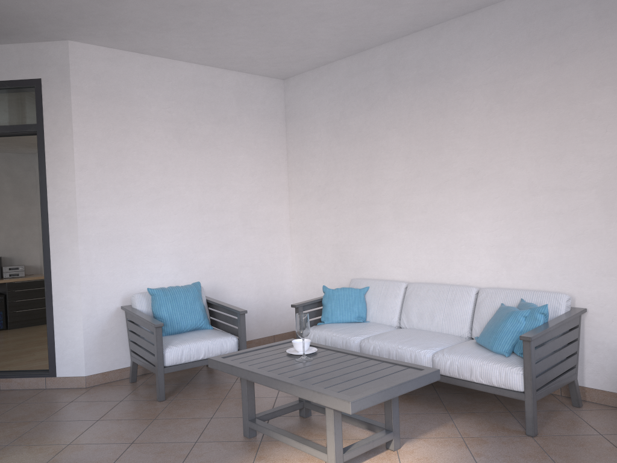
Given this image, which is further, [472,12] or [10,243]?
[10,243]

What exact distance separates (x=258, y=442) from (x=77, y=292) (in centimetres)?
220

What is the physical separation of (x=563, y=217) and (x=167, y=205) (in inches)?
132

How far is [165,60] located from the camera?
5.00 metres

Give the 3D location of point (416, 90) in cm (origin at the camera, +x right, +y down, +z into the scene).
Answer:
(93, -122, 462)

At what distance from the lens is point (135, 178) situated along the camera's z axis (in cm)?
480

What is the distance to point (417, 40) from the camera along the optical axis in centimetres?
458

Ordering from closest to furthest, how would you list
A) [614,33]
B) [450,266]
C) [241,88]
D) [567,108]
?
[614,33] → [567,108] → [450,266] → [241,88]

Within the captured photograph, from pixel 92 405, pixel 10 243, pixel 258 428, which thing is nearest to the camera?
pixel 258 428

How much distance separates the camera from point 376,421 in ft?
10.4

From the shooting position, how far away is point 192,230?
5.16 meters

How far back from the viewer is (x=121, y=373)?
4685 mm

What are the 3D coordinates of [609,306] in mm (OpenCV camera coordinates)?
(1992, 497, 3537)

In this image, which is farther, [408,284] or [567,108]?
[408,284]

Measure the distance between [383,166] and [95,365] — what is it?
3.07m

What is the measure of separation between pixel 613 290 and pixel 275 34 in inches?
127

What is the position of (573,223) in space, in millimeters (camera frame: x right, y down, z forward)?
(1826, -52, 3685)

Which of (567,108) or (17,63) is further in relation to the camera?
(17,63)

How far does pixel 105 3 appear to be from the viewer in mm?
3748

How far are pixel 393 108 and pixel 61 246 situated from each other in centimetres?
311

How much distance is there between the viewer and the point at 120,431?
3.48m

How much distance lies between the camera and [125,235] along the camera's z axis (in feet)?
15.5

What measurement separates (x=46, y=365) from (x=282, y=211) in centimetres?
301
